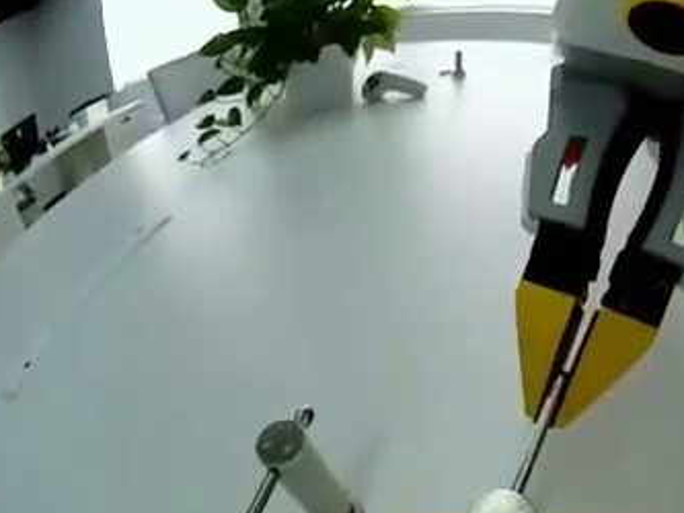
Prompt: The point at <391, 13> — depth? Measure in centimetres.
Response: 78.8

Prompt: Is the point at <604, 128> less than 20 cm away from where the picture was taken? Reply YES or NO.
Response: YES

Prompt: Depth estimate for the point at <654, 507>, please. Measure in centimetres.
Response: 12.7

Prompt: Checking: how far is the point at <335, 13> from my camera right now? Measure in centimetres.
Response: 71.0

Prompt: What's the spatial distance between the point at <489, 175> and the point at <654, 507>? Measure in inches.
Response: 14.2

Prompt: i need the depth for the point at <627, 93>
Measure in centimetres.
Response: 12.1

